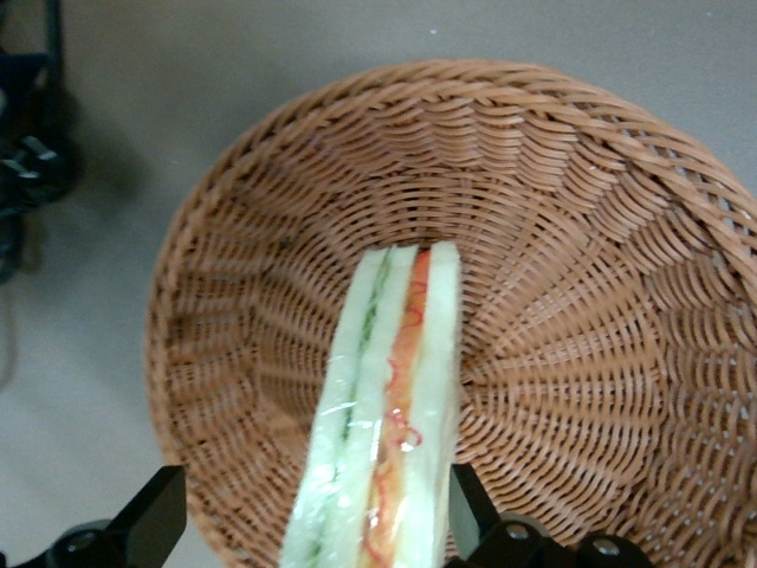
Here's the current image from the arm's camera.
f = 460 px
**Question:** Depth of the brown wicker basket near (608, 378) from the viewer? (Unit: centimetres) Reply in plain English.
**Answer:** The camera is separated from the brown wicker basket near (608, 378) by 21.4cm.

